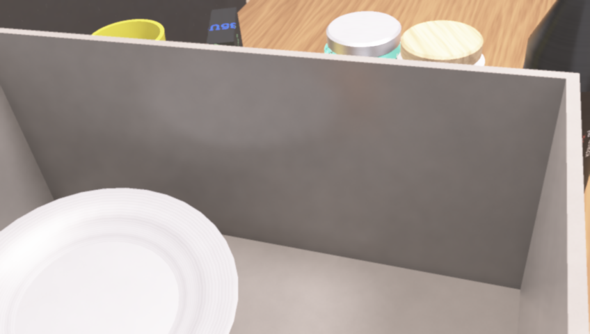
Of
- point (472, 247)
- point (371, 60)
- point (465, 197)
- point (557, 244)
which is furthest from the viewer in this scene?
point (472, 247)

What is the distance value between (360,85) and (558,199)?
5.11 inches

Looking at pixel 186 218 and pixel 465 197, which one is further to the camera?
pixel 186 218

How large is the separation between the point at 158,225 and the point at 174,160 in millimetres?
57

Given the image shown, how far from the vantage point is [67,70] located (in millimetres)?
421

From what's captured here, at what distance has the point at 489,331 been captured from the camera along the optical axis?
15.29 inches

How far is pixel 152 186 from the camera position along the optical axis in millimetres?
471

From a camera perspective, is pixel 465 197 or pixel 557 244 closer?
pixel 557 244

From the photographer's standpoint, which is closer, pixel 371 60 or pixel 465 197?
pixel 371 60

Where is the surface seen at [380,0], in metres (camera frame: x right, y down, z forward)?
(0.114, -0.222, 0.800)

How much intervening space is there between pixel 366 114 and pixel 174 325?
172 mm

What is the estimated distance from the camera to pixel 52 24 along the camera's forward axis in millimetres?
898

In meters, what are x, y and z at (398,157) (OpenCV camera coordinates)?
(0.064, -0.006, 0.374)

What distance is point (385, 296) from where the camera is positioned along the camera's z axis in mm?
418

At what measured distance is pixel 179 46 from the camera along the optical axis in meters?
0.376

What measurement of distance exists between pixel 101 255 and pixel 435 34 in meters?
0.306

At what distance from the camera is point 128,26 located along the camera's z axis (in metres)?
0.549

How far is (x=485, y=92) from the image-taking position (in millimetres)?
327

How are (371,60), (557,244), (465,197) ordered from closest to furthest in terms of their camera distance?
(557,244), (371,60), (465,197)

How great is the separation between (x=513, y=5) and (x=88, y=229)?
0.592 meters

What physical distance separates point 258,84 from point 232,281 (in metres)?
0.123

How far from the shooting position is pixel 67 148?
0.476m

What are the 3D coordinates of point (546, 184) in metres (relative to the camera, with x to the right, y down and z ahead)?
(0.139, 0.009, 0.333)
